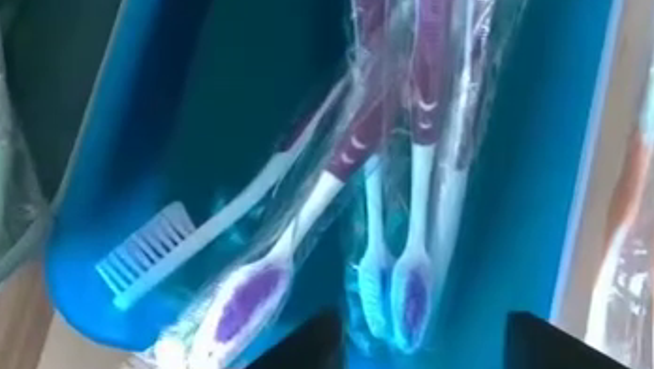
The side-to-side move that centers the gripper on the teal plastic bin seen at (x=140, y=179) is 8.2cm left.
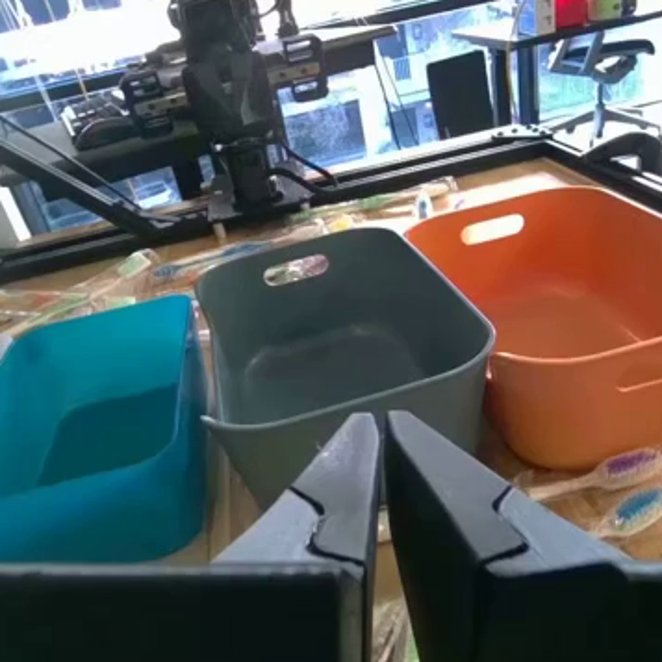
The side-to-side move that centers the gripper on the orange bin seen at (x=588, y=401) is 10.1cm right.
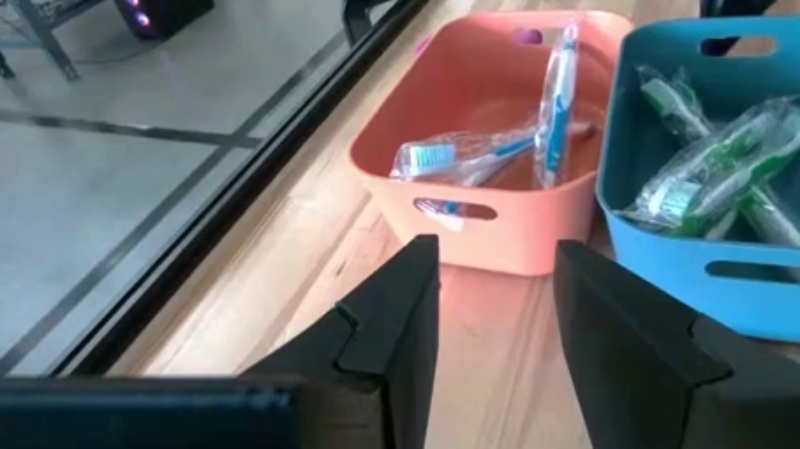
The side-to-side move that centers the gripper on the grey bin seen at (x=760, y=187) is 16.8cm right.
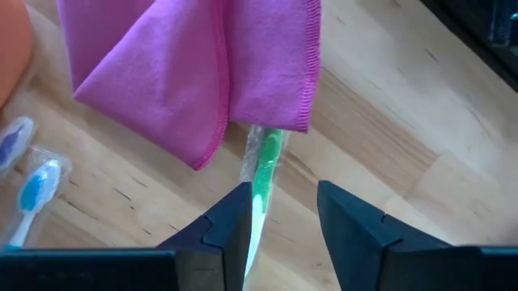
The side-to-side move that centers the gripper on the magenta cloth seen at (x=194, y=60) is 4.8cm left.
